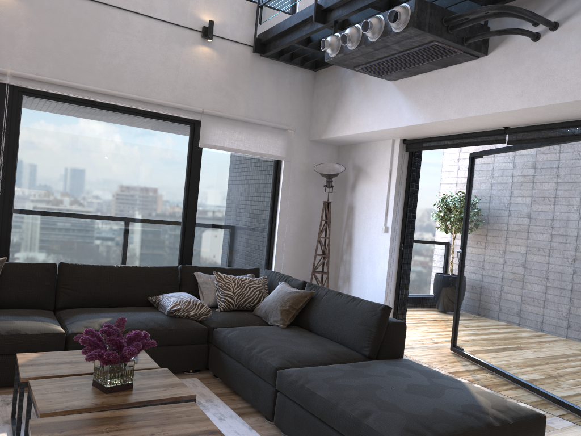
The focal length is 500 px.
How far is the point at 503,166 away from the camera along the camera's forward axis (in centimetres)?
467

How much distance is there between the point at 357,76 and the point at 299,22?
0.78 meters

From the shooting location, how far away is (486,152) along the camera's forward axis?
4902 millimetres

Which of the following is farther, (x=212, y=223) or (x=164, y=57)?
(x=212, y=223)

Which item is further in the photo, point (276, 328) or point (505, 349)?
point (505, 349)

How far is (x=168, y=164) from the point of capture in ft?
15.7

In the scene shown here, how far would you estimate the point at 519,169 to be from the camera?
14.6 feet

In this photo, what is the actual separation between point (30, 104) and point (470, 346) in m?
4.53

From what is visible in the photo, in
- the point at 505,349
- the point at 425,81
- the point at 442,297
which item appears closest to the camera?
the point at 425,81

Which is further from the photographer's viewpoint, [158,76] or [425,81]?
[158,76]

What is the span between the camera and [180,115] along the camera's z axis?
471 centimetres

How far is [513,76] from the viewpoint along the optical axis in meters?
3.36

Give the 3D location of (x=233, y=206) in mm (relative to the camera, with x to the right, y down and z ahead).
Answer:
(-584, -198, 5151)

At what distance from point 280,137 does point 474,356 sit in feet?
9.53

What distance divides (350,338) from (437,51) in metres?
2.08

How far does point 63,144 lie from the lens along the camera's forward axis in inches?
169

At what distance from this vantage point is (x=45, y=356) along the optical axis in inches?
104

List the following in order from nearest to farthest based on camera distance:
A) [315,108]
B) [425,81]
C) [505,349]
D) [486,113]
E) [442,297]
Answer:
[486,113] → [425,81] → [505,349] → [315,108] → [442,297]

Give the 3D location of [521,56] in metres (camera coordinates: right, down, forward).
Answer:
(1.53, -1.12, 3.32)

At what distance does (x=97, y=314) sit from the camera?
3.63 metres

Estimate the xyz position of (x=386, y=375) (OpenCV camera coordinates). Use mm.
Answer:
(532, 834, 2802)

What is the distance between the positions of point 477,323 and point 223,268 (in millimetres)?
2481

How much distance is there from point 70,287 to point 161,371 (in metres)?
1.64
